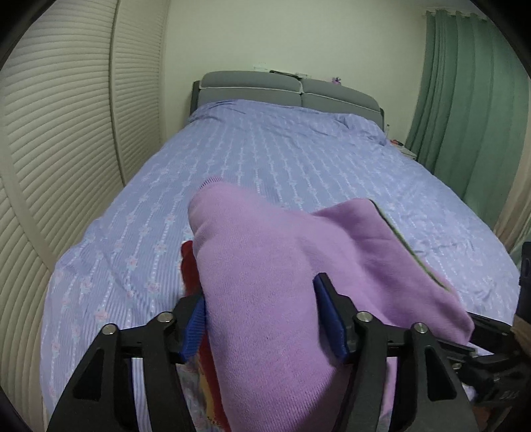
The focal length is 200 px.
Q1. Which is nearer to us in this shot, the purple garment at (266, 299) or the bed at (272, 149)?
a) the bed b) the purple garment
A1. b

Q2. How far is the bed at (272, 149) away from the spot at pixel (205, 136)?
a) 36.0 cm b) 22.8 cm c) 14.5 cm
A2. a

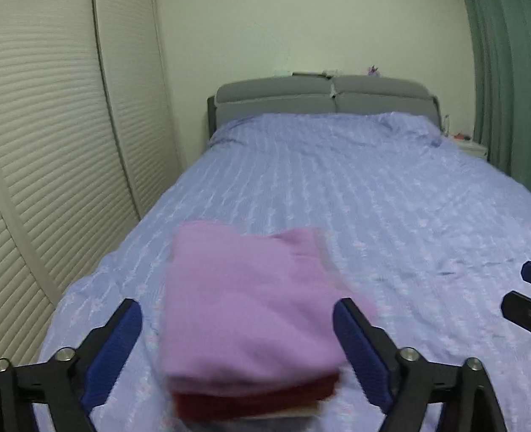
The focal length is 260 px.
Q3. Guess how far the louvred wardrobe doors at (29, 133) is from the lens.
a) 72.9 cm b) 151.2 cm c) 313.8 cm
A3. a

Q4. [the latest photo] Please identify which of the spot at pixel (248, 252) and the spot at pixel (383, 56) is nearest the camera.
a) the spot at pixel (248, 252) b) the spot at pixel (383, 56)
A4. a

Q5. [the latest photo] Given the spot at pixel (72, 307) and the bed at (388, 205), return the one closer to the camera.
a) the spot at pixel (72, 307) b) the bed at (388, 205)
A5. a

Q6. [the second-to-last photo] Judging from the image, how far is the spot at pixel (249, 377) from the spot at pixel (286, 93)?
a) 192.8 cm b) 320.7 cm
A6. a

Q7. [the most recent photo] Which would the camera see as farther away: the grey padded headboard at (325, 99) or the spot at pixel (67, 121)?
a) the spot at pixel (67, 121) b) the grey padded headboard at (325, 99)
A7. b

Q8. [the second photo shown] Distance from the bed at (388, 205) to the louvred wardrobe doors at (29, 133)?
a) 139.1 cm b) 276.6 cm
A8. a

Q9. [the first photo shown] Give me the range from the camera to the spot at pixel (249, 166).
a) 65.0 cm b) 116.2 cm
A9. a

